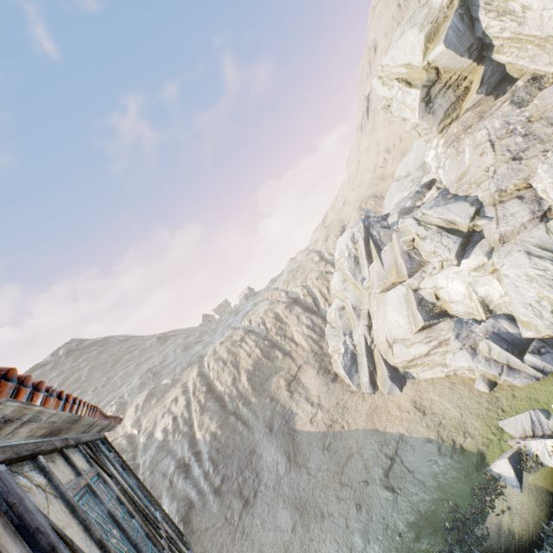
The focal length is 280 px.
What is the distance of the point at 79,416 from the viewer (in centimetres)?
252

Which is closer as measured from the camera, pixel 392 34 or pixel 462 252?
pixel 462 252

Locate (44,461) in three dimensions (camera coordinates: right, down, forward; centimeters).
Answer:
(-186, 148, 221)

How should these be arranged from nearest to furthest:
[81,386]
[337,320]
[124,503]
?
[124,503], [337,320], [81,386]

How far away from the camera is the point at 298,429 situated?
23.4 metres

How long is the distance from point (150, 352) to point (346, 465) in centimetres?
7276

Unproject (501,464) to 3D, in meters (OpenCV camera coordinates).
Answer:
(9.75, 8.14, 11.98)

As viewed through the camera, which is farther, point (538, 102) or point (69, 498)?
point (538, 102)

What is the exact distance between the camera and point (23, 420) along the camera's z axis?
1.52 m

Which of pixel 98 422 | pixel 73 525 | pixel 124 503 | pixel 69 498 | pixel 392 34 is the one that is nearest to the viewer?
pixel 73 525

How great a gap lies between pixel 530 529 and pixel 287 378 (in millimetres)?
21099

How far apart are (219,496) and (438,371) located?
61.7ft

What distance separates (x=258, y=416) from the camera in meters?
27.0

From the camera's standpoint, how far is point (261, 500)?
19656 millimetres

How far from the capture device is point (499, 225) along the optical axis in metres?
17.2

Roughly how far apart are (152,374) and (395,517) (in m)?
48.2

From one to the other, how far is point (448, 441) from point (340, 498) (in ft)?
23.7

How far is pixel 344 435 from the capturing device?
20.2 meters

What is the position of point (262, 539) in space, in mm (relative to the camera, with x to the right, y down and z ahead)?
(-891, 16444, 17281)

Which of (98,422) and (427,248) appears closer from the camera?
(98,422)

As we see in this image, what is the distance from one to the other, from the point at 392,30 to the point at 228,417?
268ft

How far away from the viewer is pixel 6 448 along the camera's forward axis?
1.79 metres

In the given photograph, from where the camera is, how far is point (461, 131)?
855 inches
